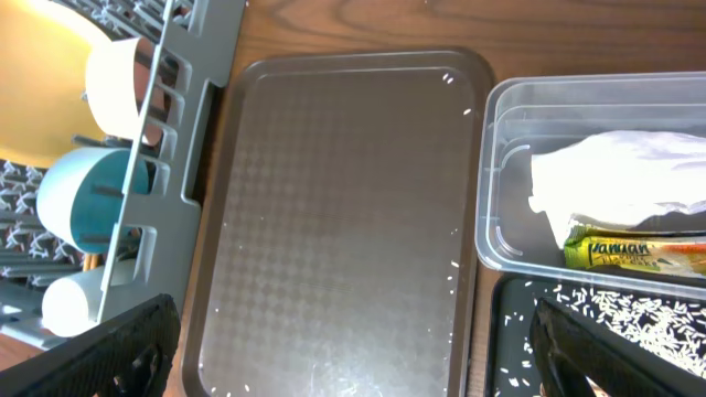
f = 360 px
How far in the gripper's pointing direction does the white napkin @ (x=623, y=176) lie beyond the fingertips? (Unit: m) Roughly 0.187 m.
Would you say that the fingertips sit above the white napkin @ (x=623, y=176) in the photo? No.
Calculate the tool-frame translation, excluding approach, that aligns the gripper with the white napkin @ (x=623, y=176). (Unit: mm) Right: 212 mm; down: 29 mm.
